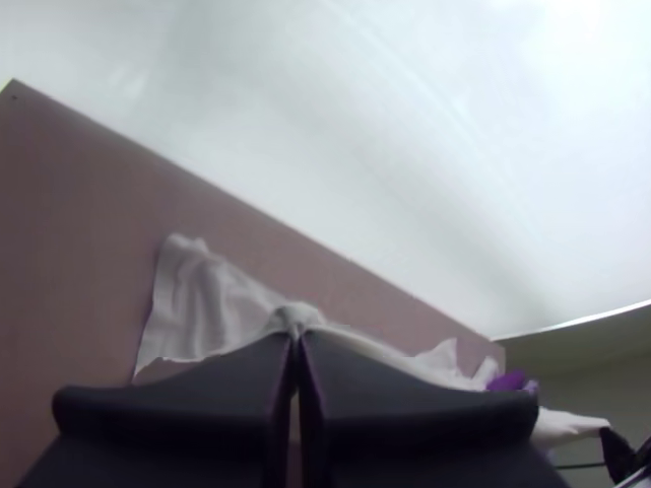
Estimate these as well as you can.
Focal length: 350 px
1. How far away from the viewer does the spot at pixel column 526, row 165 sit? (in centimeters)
Its depth is about 51.2 centimeters.
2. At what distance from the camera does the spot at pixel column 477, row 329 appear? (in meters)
I'd estimate 1.082 meters.
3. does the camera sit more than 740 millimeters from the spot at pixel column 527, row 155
No
